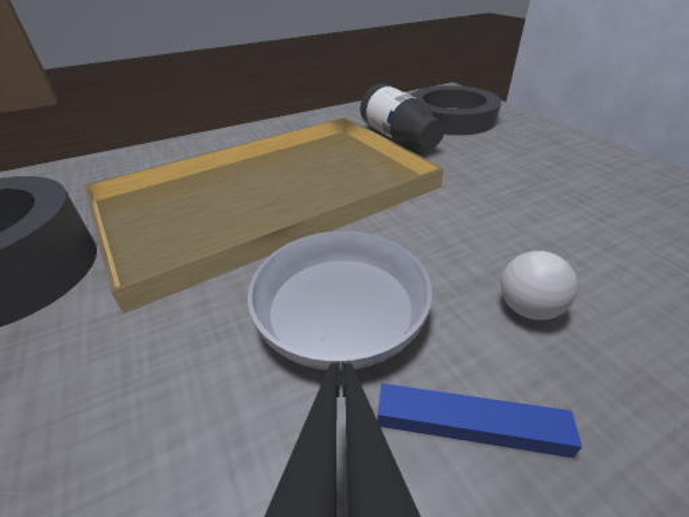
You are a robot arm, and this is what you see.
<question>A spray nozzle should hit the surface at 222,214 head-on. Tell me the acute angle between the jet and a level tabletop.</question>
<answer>90 degrees</answer>
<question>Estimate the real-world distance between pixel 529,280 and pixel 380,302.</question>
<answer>85 mm</answer>
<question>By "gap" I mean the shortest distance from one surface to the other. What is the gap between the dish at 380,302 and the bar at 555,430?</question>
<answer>10 mm</answer>
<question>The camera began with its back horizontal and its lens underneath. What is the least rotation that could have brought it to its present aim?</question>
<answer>50 degrees</answer>
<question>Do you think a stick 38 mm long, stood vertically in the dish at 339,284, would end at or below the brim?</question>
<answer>no</answer>
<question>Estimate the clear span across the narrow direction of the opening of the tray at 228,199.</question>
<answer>155 mm</answer>
